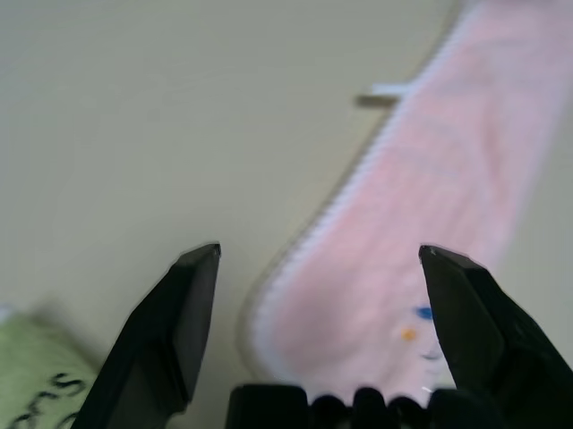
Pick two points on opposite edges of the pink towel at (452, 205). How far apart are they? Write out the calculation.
Actual size ≈ 12.0 cm
Opposite edges: (362, 159), (510, 235)
Size in pixels = √((510 − 362)² + (235 − 159)²) = 166 px
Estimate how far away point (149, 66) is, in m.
0.322
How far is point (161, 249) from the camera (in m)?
0.243
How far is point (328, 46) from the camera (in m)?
0.342
